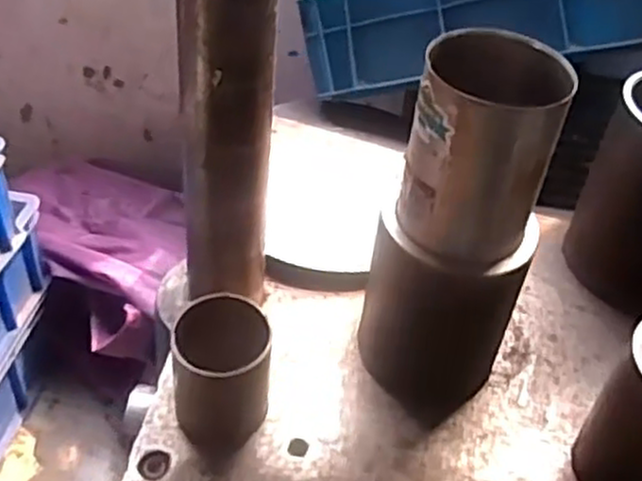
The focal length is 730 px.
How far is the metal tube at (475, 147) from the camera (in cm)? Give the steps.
Edges: (510, 31), (464, 263)
True span ~ 15.6 cm
Span in the image = sqrt((510 - 464)**2 + (263 - 31)**2) = 237 px
Depth = focal length * true span / span in the image = 730 * 15.6 / 237 = 48.1 cm
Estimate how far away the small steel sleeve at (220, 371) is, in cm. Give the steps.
Edges: (220, 293), (220, 450)
True span ~ 11.4 cm
Span in the image = 450 - 293 = 157 px
Depth = focal length * true span / span in the image = 730 * 11.4 / 157 = 53.0 cm
